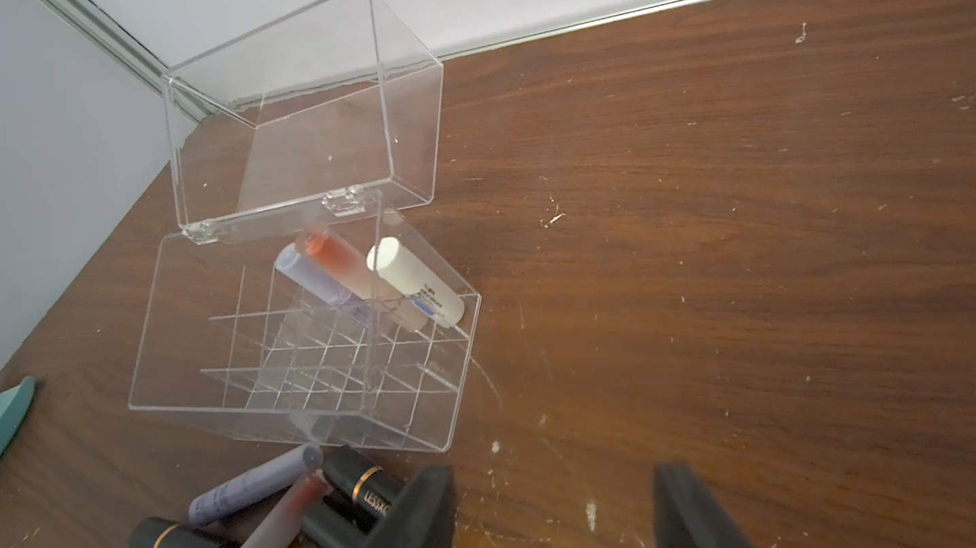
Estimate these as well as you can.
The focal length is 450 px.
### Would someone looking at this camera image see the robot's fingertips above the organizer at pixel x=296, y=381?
No.

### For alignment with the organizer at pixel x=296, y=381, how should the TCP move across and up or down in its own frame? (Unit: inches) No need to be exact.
Move the gripper 7 inches to the left and 6 inches down.

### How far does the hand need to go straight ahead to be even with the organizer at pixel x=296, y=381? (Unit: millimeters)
178 millimeters or so.

